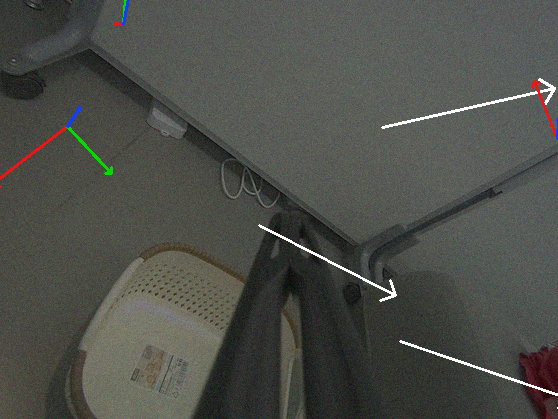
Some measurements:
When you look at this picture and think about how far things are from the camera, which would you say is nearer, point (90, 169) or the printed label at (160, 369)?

printed label at (160, 369)

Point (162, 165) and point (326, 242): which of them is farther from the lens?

point (326, 242)

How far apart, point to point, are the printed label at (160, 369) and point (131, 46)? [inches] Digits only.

25.1

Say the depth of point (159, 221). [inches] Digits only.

23.4

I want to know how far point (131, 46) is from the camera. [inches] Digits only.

24.0

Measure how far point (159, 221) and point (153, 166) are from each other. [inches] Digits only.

5.6

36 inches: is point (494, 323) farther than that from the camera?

No

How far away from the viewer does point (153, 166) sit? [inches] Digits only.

25.9

